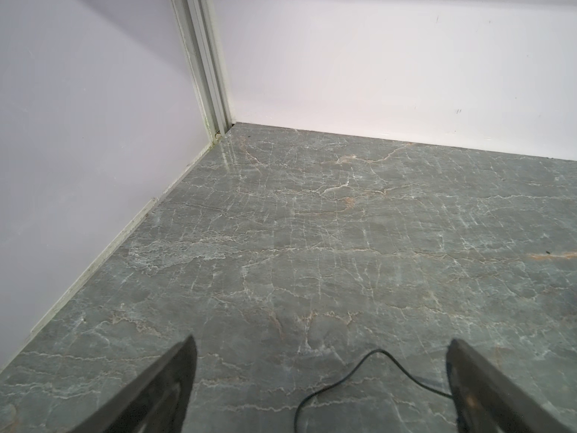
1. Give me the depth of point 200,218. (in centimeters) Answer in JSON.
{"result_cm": 29.3}
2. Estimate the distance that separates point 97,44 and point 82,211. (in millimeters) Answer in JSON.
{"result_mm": 162}
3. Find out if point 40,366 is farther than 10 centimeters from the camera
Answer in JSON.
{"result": true}
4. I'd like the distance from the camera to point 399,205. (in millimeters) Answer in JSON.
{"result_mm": 285}
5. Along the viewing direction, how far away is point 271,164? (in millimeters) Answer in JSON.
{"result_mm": 360}
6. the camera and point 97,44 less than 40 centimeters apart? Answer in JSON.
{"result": true}
